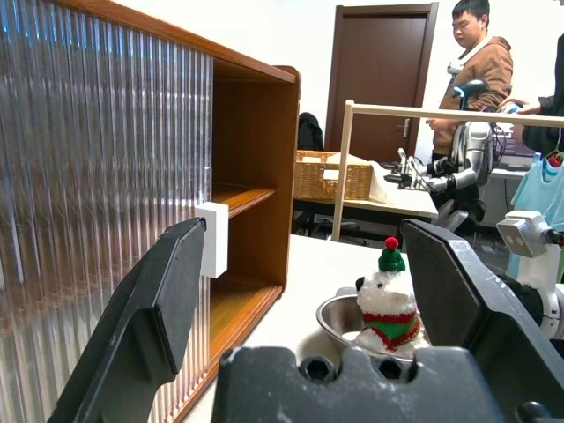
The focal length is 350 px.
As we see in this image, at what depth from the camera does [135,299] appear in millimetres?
70

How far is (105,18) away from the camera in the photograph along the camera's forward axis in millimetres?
186

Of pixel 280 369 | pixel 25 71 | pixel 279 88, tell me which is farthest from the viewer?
pixel 279 88

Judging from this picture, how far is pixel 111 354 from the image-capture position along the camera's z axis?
0.205 ft

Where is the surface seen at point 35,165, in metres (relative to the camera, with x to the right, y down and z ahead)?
(-0.123, -0.024, 0.170)

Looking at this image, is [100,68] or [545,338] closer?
[545,338]

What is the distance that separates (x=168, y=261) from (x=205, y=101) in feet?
0.75

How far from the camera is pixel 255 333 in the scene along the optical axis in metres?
0.44

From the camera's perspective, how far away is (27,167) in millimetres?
167

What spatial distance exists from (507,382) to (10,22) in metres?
0.22

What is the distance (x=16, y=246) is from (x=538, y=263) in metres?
0.48

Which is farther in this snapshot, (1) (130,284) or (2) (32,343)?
(2) (32,343)

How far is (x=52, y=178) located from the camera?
0.587 feet

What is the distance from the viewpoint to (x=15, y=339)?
0.571ft

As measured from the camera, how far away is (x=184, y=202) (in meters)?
0.27

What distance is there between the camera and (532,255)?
384 millimetres

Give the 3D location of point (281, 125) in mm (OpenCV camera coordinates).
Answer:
(-1, -121, 480)

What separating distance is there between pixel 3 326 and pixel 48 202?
64 millimetres

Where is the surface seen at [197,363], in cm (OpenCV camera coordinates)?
(-8.0, 14.2, 32.5)

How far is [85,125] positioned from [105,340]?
167mm

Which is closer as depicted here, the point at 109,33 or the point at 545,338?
the point at 545,338

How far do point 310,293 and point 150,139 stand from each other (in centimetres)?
38.4

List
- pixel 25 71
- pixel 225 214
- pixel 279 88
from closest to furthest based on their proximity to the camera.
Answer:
pixel 25 71 < pixel 225 214 < pixel 279 88
